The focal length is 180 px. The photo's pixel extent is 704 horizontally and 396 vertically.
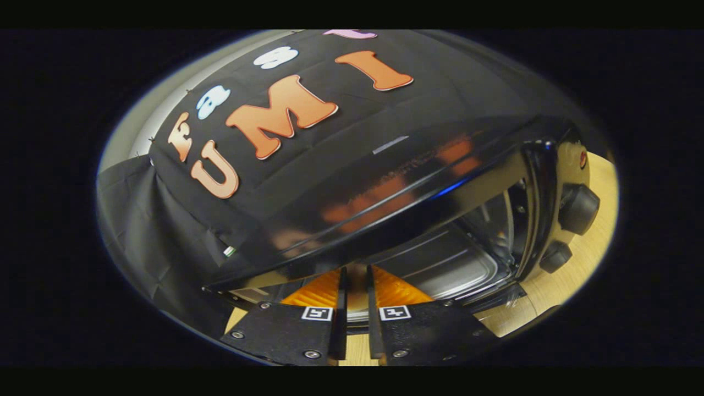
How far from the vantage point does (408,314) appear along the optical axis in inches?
2.46

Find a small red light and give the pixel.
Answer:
(583,159)

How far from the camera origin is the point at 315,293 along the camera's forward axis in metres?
0.093

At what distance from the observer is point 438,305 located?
65 millimetres

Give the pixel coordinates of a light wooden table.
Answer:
(583, 264)

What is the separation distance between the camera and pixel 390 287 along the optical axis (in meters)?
0.099

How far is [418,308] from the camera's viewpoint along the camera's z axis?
0.217ft

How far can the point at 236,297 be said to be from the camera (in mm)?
160

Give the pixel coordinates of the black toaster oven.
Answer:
(418, 165)

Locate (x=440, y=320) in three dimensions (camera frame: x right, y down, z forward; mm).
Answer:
(35, 56, 54)

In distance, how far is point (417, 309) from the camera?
65mm

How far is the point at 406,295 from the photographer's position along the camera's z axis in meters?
0.088
